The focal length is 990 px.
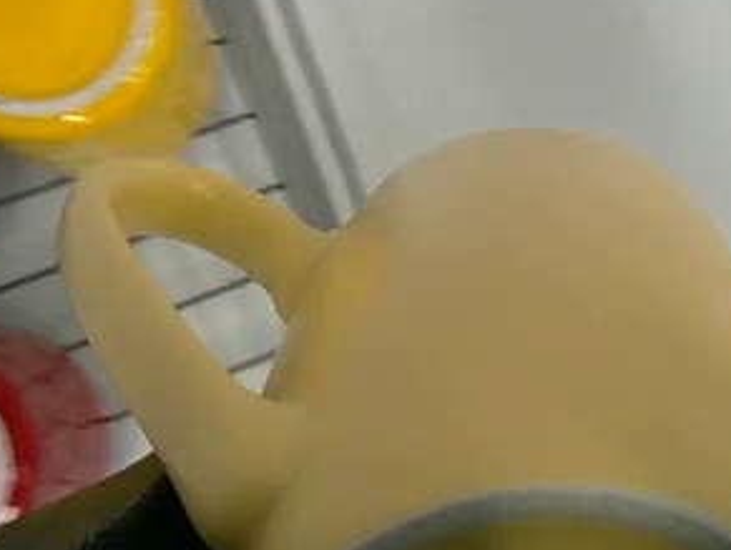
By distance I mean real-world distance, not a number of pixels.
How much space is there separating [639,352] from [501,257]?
0.02m

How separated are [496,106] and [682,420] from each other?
0.35 metres

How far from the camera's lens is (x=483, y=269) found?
0.343ft

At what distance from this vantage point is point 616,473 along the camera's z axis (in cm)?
8.1

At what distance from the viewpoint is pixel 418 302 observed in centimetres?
10.3

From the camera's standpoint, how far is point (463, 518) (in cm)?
8.2

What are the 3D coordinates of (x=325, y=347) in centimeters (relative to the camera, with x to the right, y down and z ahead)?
(-0.4, 0.8, 10.7)

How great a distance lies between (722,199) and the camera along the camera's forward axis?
1.400 ft

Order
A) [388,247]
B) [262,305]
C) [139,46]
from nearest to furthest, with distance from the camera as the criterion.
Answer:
[388,247]
[139,46]
[262,305]

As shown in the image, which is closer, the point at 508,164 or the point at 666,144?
the point at 508,164

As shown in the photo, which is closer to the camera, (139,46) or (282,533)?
(282,533)

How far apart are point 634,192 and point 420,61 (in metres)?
0.31

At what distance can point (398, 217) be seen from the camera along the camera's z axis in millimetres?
124

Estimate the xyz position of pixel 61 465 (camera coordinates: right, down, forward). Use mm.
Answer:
(-95, 61, 333)

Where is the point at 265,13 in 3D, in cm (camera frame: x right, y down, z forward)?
(-4.0, -10.8, 42.2)

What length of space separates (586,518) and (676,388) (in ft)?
0.06

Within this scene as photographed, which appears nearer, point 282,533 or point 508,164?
point 282,533

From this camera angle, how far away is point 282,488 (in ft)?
0.32

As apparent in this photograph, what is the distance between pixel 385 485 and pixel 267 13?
0.36m

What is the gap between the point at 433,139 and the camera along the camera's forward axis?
422mm

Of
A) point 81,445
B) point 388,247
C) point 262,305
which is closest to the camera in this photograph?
point 388,247

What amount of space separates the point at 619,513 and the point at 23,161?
0.37 meters

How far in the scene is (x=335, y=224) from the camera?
0.42 metres
